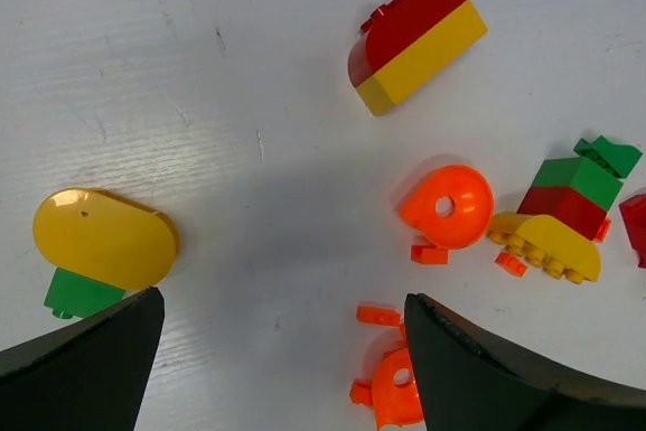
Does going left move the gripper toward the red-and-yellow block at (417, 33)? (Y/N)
N.
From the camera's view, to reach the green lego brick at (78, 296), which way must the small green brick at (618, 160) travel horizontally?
Left.
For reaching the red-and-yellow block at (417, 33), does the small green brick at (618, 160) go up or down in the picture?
Up.
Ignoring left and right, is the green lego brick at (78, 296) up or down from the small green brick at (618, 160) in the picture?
Down.
